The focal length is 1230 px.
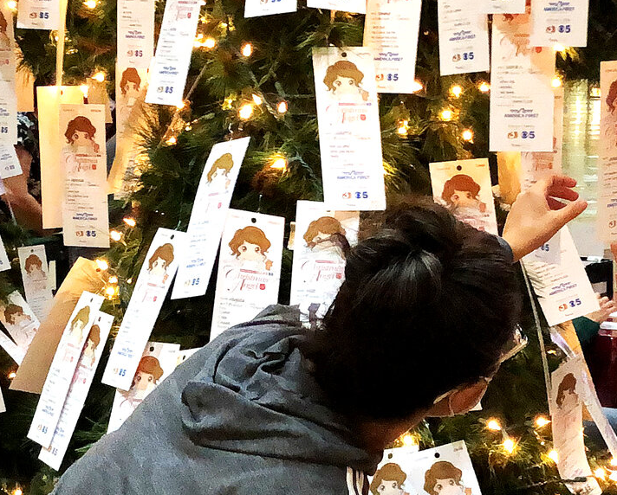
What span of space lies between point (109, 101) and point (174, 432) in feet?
6.42

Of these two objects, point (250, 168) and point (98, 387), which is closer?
point (250, 168)

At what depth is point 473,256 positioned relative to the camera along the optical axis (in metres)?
1.18

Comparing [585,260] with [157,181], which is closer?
[157,181]

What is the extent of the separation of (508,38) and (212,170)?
0.54 m

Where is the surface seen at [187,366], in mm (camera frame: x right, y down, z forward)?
(-129, 127, 1295)

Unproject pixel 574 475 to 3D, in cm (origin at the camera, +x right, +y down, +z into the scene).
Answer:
(46, 39, 211)

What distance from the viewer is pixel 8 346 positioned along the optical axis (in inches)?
123

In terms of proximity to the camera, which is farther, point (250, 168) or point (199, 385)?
point (250, 168)

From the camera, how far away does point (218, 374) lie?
48.4 inches

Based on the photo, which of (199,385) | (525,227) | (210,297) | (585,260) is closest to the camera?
(199,385)

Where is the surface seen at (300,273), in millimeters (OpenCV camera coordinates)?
(-14, 43, 2045)

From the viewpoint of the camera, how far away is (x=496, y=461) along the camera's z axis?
6.83 ft

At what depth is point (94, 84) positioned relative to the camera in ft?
9.63

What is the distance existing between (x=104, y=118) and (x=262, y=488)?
5.48 feet

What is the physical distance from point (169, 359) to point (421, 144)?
581 millimetres

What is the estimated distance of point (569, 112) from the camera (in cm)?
969

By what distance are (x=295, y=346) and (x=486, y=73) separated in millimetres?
956

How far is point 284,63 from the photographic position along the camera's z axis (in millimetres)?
2096

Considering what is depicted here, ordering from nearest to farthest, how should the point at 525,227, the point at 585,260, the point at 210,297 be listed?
the point at 525,227 → the point at 210,297 → the point at 585,260

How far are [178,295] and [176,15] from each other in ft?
1.72

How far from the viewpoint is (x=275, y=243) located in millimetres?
2058

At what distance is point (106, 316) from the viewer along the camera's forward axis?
94.2 inches
